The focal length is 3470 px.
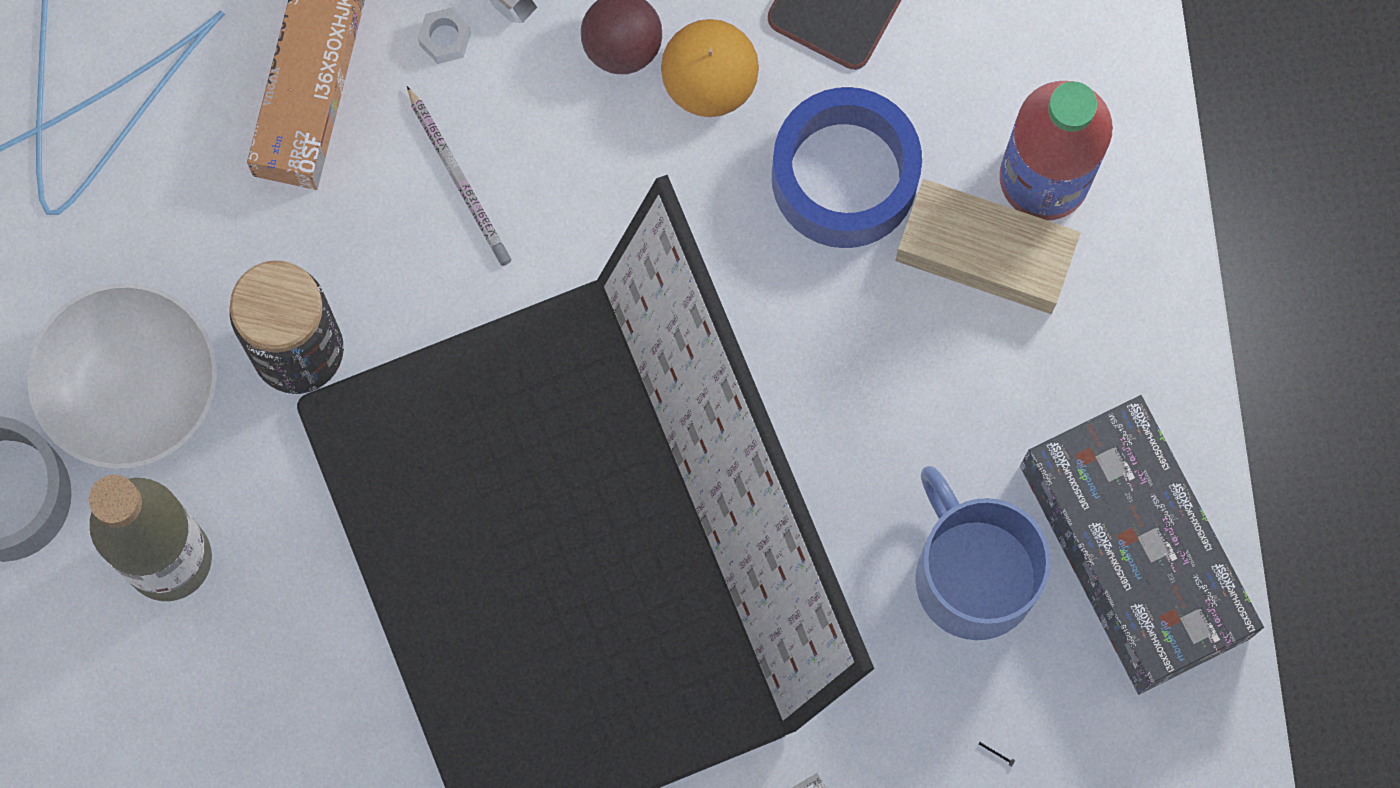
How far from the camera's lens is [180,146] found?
240.6 cm

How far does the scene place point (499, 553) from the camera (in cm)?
233.8

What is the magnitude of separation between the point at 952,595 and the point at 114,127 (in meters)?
0.66

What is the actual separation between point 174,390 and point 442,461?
191 mm

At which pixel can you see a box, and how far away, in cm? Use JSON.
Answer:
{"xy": [1140, 544], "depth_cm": 229.1}

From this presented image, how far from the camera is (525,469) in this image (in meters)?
2.35

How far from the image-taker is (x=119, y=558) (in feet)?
7.21

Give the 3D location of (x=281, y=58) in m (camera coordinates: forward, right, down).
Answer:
(2.380, -0.287, -0.230)

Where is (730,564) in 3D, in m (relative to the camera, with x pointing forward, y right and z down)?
(2.303, 0.020, 0.113)

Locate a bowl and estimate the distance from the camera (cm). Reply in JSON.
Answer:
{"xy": [121, 375], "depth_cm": 236.9}

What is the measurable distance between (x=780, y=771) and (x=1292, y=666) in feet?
2.70

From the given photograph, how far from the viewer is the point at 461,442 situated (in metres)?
2.35

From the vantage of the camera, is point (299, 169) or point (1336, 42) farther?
point (1336, 42)

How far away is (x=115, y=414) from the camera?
2364 millimetres

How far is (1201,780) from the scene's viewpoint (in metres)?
2.32

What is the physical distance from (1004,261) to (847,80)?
17.6 cm

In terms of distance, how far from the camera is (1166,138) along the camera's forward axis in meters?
2.41

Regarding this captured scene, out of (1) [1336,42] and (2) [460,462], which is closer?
(2) [460,462]

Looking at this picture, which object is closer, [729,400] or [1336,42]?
[729,400]
